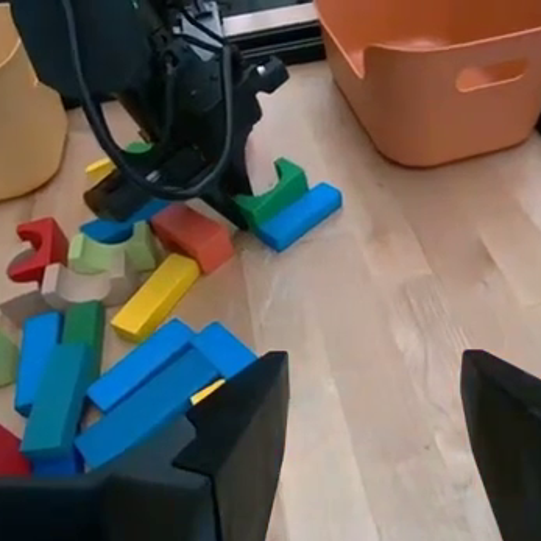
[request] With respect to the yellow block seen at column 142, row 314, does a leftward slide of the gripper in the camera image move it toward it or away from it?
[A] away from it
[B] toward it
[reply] B
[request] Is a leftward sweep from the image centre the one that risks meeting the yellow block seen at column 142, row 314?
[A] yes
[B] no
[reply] A
